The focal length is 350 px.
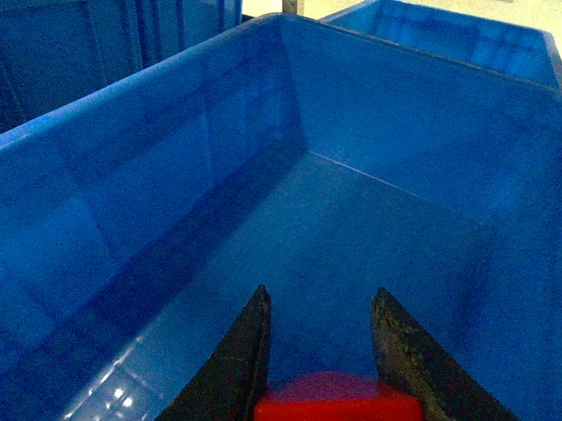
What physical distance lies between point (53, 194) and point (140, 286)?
0.394ft

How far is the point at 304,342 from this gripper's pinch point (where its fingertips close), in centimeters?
21.5

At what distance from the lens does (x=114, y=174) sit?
0.263m

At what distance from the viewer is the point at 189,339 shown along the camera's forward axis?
0.289m

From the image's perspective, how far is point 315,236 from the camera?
1.245 feet

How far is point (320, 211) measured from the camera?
15.85 inches

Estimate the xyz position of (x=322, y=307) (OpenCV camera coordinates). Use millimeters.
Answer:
(35, 80, 324)

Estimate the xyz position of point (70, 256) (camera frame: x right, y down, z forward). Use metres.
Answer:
(-0.157, 0.026, 0.258)

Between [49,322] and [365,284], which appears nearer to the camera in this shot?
[49,322]

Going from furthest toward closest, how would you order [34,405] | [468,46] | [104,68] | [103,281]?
1. [468,46]
2. [104,68]
3. [103,281]
4. [34,405]

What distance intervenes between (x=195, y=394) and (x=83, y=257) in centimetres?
24.8

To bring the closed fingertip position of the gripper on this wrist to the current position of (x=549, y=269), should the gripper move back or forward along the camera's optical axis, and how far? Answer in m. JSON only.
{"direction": "forward", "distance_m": 0.119}

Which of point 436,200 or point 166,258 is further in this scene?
point 436,200

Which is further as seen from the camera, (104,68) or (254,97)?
(104,68)

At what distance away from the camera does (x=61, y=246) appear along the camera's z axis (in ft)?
0.809

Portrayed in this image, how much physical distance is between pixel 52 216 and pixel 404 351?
9.34 inches

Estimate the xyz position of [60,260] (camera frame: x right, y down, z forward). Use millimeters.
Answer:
(-159, 28, 251)

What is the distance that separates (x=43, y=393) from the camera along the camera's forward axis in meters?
0.251

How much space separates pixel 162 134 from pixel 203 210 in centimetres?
11.3

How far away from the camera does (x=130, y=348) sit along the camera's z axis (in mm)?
279

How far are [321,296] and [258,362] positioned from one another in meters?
0.263

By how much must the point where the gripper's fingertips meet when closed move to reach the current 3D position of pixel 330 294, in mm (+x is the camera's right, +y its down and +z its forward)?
(34, 47, 232)

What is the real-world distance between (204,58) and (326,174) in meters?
0.203

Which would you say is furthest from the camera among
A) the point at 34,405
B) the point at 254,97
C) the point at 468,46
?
the point at 468,46

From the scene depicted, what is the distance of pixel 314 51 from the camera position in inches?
15.08

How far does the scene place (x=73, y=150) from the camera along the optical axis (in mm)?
225

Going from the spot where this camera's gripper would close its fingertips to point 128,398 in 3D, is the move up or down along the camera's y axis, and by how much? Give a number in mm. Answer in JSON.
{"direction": "down", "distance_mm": 105}
